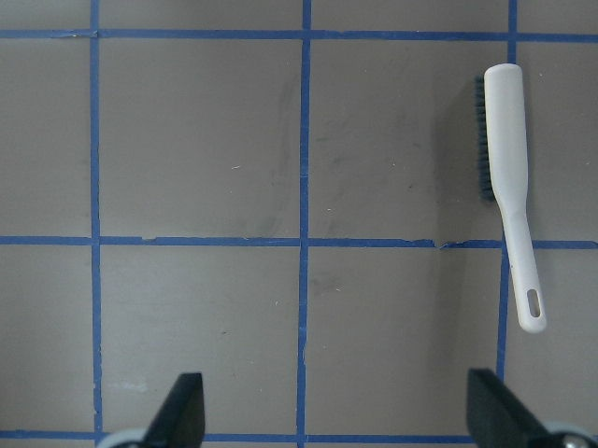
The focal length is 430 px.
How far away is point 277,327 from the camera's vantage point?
51.5 centimetres

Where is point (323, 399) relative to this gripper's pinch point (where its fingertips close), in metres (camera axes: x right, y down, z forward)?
(0.016, 0.152, 0.360)

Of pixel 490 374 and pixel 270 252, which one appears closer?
pixel 490 374

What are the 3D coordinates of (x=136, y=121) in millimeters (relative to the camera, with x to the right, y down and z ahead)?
(-188, -120, 499)

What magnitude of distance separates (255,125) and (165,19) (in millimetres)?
157

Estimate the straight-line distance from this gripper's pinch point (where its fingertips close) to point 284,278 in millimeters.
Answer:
352

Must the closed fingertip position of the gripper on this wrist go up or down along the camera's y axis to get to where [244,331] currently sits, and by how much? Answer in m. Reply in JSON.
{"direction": "down", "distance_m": 0.069}

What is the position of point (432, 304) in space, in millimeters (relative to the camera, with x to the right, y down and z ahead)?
(156, 94, 512)

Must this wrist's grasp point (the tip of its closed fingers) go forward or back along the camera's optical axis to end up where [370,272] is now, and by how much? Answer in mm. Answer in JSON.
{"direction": "forward", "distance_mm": 350}

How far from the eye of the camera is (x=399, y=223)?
0.51m

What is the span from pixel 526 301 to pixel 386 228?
0.16m

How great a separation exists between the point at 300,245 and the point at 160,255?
0.17 meters

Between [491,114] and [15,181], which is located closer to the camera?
[491,114]

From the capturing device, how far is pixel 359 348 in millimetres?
516

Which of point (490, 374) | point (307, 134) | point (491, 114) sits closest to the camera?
point (490, 374)

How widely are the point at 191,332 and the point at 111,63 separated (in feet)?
1.07

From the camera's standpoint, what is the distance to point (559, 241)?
0.51 metres

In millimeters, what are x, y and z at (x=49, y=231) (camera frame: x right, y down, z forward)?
(-295, 6, 508)

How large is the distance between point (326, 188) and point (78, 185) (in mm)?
288

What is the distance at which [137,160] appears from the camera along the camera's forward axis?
0.50m

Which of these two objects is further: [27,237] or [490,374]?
[27,237]

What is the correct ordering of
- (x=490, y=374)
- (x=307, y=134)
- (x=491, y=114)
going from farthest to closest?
(x=307, y=134) → (x=491, y=114) → (x=490, y=374)

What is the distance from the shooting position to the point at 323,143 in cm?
50.1

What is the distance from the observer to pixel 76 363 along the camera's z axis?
0.52 m

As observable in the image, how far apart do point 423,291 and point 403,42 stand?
289mm

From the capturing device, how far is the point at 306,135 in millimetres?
500

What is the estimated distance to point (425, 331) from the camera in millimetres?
514
